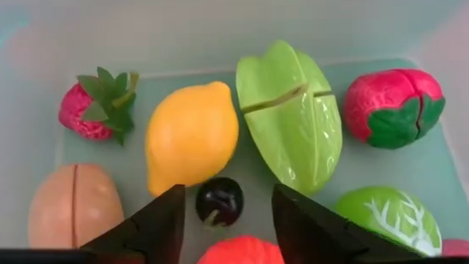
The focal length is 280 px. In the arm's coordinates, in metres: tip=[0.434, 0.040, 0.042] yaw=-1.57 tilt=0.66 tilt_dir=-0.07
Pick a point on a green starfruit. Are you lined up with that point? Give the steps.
Green starfruit: at (288, 111)
Going straight down, the gripper lands at: (223, 205)
Offset right in the image ≈ 0.030 m
Offset up in the image ≈ 0.040 m
Image right, in the arm's axes = (cos(yaw), sin(yaw)) = (cos(-1.57), sin(-1.57)) = (0.001, -1.000)
Image up, in the arm's axes = (-sin(yaw), cos(yaw)) = (1.000, 0.001)
Move = offset right × image right + offset up × image up = 0.030 × (0.001, -1.000) + 0.040 × (1.000, 0.001) = (0.040, -0.030) m
Target = tip + move = (0.434, 0.040) + (0.040, -0.030) = (0.474, 0.010) m
Distance to move = √(0.040² + (-0.030)²) = 0.050 m
Lined up (within 0.02 m)? 0.050 ≥ 0.02, so no
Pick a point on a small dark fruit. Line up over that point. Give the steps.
Small dark fruit: at (220, 201)
Going straight down, the gripper lands at: (223, 205)
Offset right in the image ≈ -0.001 m
Offset up in the image ≈ 0.002 m
Image right, in the arm's axes = (cos(yaw), sin(yaw)) = (cos(-1.57), sin(-1.57)) = (0.001, -1.000)
Image up, in the arm's axes = (-sin(yaw), cos(yaw)) = (1.000, 0.001)
Move = offset right × image right + offset up × image up = -0.001 × (0.001, -1.000) + 0.002 × (1.000, 0.001) = (0.002, 0.001) m
Target = tip + move = (0.434, 0.040) + (0.002, 0.001) = (0.436, 0.041) m
Distance to move = √(0.002² + 0.001²) = 0.002 m
Lined up to begin with (within 0.02 m)? 0.002 < 0.02, so yes
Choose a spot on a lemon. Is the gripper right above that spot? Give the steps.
Lemon: at (190, 137)
Going straight down, the gripper lands at: (223, 205)
Offset right in the image ≈ -0.016 m
Offset up in the image ≈ 0.027 m
Image right, in the arm's axes = (cos(yaw), sin(yaw)) = (cos(-1.57), sin(-1.57)) = (0.001, -1.000)
Image up, in the arm's axes = (-sin(yaw), cos(yaw)) = (1.000, 0.001)
Move = offset right × image right + offset up × image up = -0.016 × (0.001, -1.000) + 0.027 × (1.000, 0.001) = (0.027, 0.016) m
Target = tip + move = (0.434, 0.040) + (0.027, 0.016) = (0.461, 0.056) m
Distance to move = √(0.027² + 0.016²) = 0.031 m
Lined up (within 0.02 m)? 0.031 ≥ 0.02, so no
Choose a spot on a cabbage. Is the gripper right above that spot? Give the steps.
Cabbage: at (387, 219)
Going straight down, the gripper lands at: (223, 205)
Offset right in the image ≈ 0.067 m
Offset up in the image ≈ -0.008 m
Image right, in the arm's axes = (cos(yaw), sin(yaw)) = (cos(-1.57), sin(-1.57)) = (0.001, -1.000)
Image up, in the arm's axes = (-sin(yaw), cos(yaw)) = (1.000, 0.001)
Move = offset right × image right + offset up × image up = 0.067 × (0.001, -1.000) + (-0.008) × (1.000, 0.001) = (-0.008, -0.067) m
Target = tip + move = (0.434, 0.040) + (-0.008, -0.067) = (0.426, -0.027) m
Distance to move = √((-0.008)² + (-0.067)²) = 0.067 m
Lined up (within 0.02 m)? 0.067 ≥ 0.02, so no
